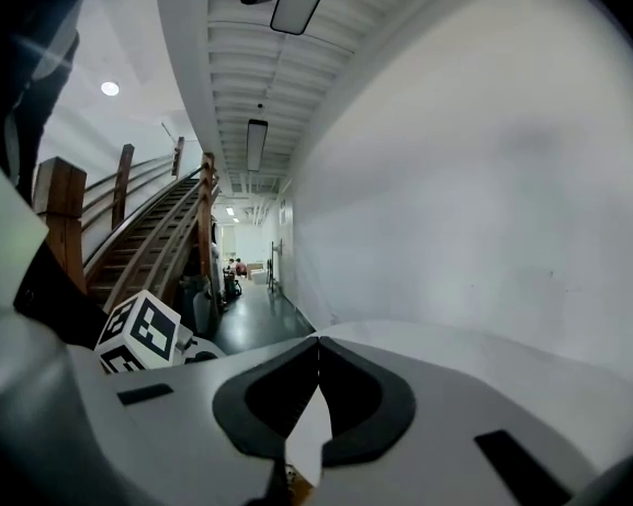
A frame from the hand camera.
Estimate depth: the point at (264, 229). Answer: 15.5 ft.
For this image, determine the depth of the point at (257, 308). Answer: 9.3 ft.
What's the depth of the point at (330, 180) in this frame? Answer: 4.4 ft.
